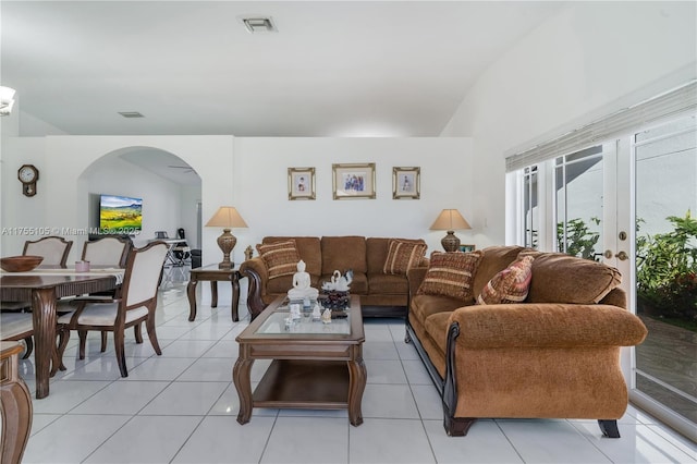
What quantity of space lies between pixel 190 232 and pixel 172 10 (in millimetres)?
9395

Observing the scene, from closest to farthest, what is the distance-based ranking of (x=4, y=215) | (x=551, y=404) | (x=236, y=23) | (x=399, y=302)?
1. (x=551, y=404)
2. (x=236, y=23)
3. (x=399, y=302)
4. (x=4, y=215)

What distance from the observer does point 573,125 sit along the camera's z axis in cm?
255

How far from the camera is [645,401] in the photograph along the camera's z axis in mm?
2072

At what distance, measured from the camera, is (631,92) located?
205 centimetres

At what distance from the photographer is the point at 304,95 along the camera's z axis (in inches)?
184

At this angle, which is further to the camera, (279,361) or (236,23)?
(236,23)

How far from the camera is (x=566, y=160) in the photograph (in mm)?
2871

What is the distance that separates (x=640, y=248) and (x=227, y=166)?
4544mm

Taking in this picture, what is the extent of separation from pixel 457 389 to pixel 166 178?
10530mm

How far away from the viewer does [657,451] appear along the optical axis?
1673 millimetres

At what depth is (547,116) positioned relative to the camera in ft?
9.57

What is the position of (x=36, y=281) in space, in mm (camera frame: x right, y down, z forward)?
(-2130, 338, 2402)

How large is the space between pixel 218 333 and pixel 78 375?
1.19 metres

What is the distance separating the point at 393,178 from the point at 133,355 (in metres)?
3.64

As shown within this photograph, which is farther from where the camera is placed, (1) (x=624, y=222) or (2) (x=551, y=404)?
(1) (x=624, y=222)

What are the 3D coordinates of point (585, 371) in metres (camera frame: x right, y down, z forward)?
(1.14, 0.67, 1.69)

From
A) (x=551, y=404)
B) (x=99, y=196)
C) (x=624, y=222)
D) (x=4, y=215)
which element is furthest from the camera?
(x=99, y=196)

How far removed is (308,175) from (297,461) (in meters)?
3.87

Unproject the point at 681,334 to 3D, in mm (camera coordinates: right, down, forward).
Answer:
(1838, 569, 1944)

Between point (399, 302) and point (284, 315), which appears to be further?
point (399, 302)

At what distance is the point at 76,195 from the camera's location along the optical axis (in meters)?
4.98

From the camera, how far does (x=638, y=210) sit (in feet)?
7.09
